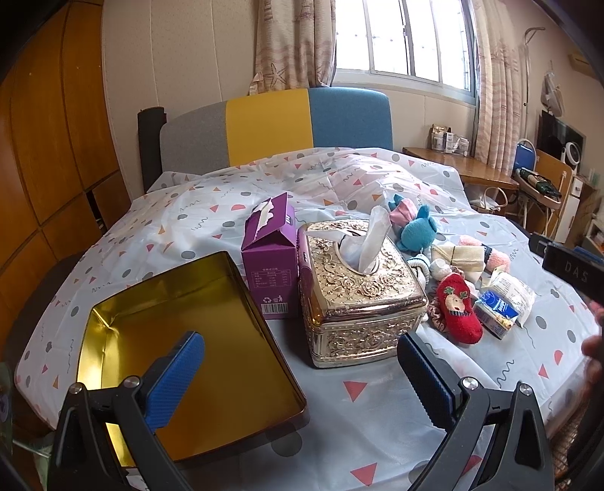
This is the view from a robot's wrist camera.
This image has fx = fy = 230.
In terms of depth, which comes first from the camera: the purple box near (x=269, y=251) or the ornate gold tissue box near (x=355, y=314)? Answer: ornate gold tissue box
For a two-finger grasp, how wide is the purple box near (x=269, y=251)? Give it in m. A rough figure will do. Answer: 0.06
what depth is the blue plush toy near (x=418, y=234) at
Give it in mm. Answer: 385
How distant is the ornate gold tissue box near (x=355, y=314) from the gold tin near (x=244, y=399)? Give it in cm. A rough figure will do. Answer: 15
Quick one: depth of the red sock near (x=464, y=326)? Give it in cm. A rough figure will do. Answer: 24
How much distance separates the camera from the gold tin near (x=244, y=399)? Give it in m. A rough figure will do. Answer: 0.22
